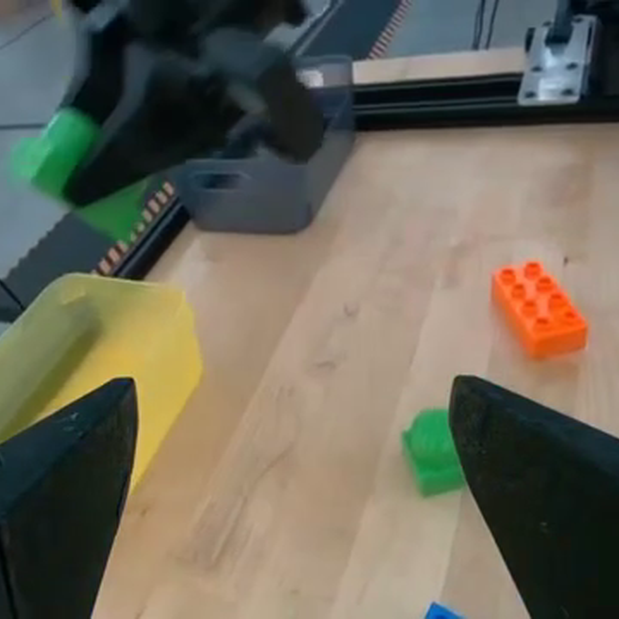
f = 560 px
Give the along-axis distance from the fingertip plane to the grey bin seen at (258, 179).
37.7 cm
